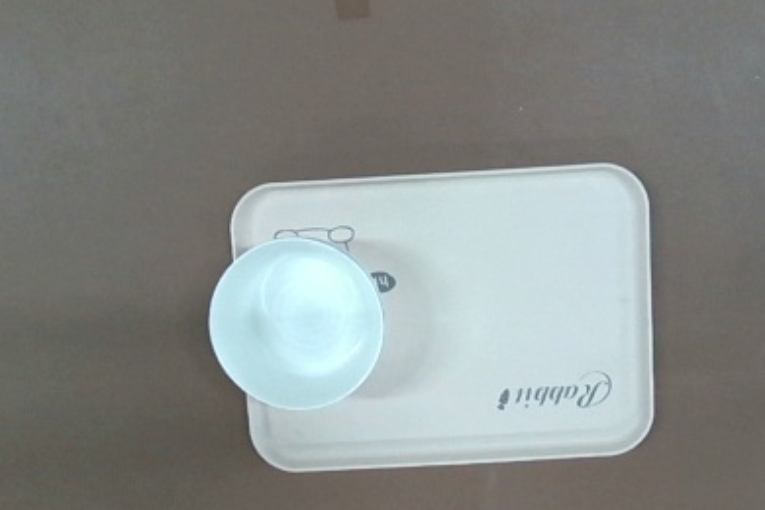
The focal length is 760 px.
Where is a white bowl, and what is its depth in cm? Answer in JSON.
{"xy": [297, 308], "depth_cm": 55.7}
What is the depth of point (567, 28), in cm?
54.3
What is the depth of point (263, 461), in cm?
59.2
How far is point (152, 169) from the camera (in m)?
0.563
